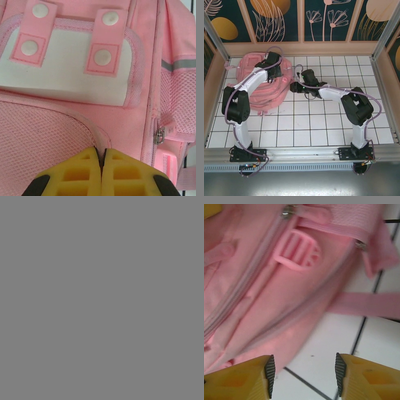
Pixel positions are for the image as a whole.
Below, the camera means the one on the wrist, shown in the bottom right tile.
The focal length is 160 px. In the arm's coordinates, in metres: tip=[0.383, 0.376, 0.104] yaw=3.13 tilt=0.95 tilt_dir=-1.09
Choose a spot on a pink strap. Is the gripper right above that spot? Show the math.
Pink strap: at (382, 306)
Going straight down, the gripper lands at: (353, 361)
Error right in the image ≈ 0.036 m
Error up in the image ≈ 0.050 m
Image right, in the arm's axes = (cos(yaw), sin(yaw)) = (cos(3.13), sin(3.13)) = (-1.000, 0.012)
Image up, in the arm's axes = (-sin(yaw), cos(yaw)) = (-0.012, -1.000)
Move = error right × image right + error up × image up = 0.036 × (-1.000, 0.012) + 0.050 × (-0.012, -1.000) = (-0.037, -0.050) m
New position = tip + move = (0.383, 0.376) + (-0.037, -0.050) = (0.346, 0.326) m
Length of the move = √((-0.037)² + (-0.050)²) = 0.062 m
Lined up (within 0.02 m)? 0.062 ≥ 0.02, so no
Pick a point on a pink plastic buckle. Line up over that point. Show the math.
Pink plastic buckle: at (297, 253)
Going straight down, the gripper lands at: (353, 361)
Error right in the image ≈ -0.016 m
Error up in the image ≈ 0.091 m
Image right, in the arm's axes = (cos(yaw), sin(yaw)) = (cos(3.13), sin(3.13)) = (-1.000, 0.012)
Image up, in the arm's axes = (-sin(yaw), cos(yaw)) = (-0.012, -1.000)
Move = error right × image right + error up × image up = -0.016 × (-1.000, 0.012) + 0.091 × (-0.012, -1.000) = (0.015, -0.091) m
New position = tip + move = (0.383, 0.376) + (0.015, -0.091) = (0.398, 0.285) m
Length of the move = √(0.015² + (-0.091)²) = 0.092 m
Already lined up (within 0.02 m)? 0.092 ≥ 0.02, so no
